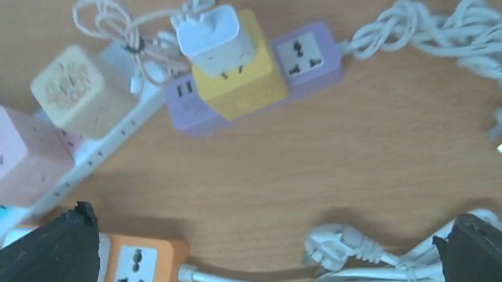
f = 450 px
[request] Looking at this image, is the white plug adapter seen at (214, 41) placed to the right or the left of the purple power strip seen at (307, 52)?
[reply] left
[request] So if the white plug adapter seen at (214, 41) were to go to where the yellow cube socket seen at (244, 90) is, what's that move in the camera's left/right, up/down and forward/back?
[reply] 1.7 cm right / 3.3 cm down / 4.0 cm forward
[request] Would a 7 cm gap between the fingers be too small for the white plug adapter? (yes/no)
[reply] no
